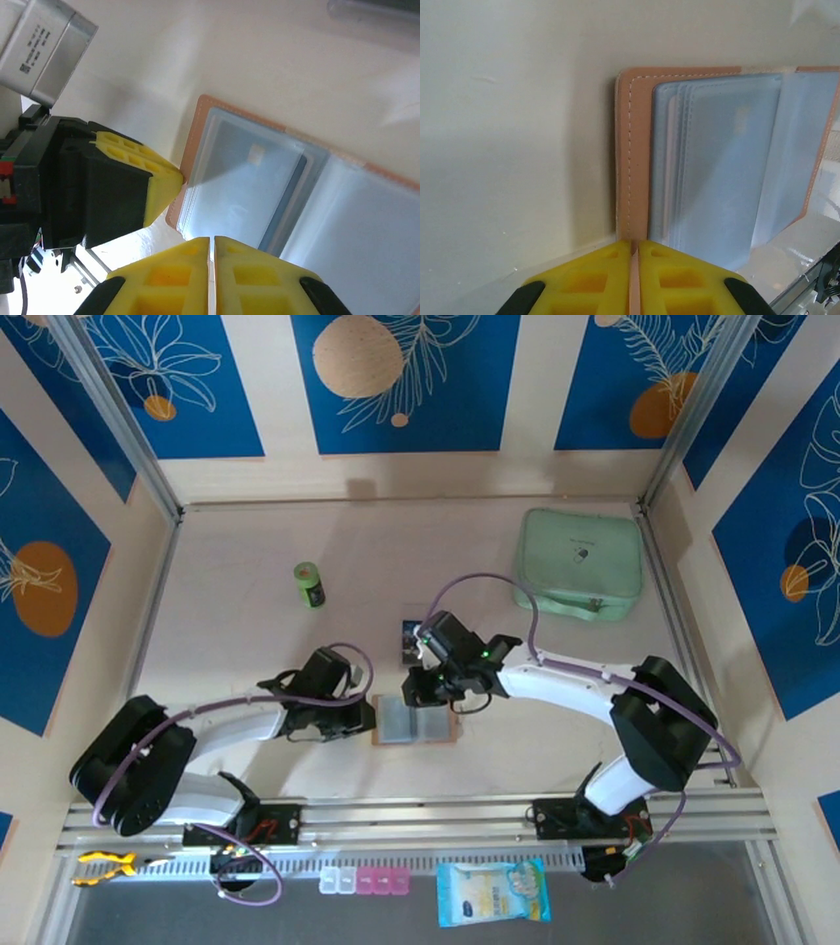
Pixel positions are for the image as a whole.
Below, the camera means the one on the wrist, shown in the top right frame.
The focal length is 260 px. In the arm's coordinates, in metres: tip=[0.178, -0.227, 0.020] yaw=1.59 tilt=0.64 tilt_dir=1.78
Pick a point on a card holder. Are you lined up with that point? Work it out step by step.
Card holder: at (632, 151)
Going straight down, the gripper lands at: (625, 245)
Offset right in the picture ≈ -0.001 m
Offset up in the picture ≈ 0.040 m
Picture right, in the arm's axes = (cos(yaw), sin(yaw)) = (cos(1.59), sin(1.59)) = (-0.019, 1.000)
Picture up, in the arm's axes = (-sin(yaw), cos(yaw)) = (-1.000, -0.019)
Move = offset right · picture right + offset up · picture up = -0.001 · (-0.019, 1.000) + 0.040 · (-1.000, -0.019) = (-0.040, -0.002) m
Goal = tip + move = (0.178, -0.227) + (-0.040, -0.002) = (0.138, -0.229) m
Distance to move = √((-0.040)² + (-0.002)²) = 0.040 m
Lined up (within 0.02 m)? 0.040 ≥ 0.02, so no
